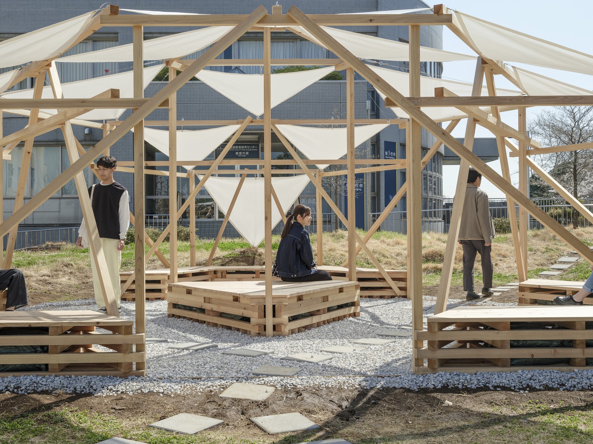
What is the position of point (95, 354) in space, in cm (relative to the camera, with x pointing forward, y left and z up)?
(534, 163, -108)

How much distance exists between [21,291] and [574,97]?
622 cm

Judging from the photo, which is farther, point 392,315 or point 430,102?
point 392,315

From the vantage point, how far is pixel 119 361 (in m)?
5.37

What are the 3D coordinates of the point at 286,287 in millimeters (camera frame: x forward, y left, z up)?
(8046, 127, -797)

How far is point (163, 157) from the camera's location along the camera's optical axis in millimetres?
24318

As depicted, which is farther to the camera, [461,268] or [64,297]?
[461,268]

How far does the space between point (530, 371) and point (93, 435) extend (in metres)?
3.48

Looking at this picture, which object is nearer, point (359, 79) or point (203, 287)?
point (203, 287)

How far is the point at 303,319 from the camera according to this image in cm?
794

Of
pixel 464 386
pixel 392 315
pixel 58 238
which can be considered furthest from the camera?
pixel 58 238

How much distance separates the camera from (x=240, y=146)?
24.0 metres

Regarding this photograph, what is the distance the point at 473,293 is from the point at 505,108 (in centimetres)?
321

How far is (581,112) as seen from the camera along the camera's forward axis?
3003 cm

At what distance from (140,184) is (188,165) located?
555cm

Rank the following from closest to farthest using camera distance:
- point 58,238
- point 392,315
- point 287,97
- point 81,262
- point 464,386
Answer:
point 464,386
point 392,315
point 287,97
point 81,262
point 58,238

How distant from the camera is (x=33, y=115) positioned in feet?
22.7

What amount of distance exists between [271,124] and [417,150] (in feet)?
9.68

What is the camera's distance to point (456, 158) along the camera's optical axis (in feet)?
112

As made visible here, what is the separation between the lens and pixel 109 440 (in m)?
3.93

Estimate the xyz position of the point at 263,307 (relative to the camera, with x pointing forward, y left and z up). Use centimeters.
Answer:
(759, 38, -98)

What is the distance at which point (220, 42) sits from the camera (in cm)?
530

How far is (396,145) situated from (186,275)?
559 inches
